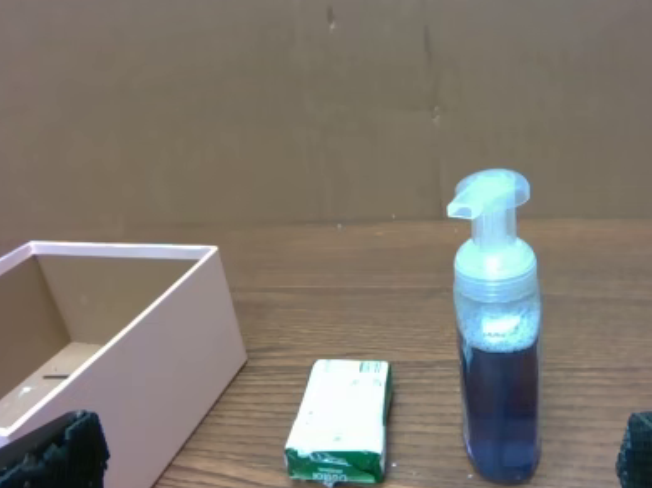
Is the box at pixel (86, 326) neither left of the centre nor in the exact middle of the photo? Answer in JSON.
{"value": "no"}
Measuring sideways from the bottle at pixel (495, 289), which edge of the frame, right or left, could a ruler reach in the shortest distance? Answer in JSON.
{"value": "right"}
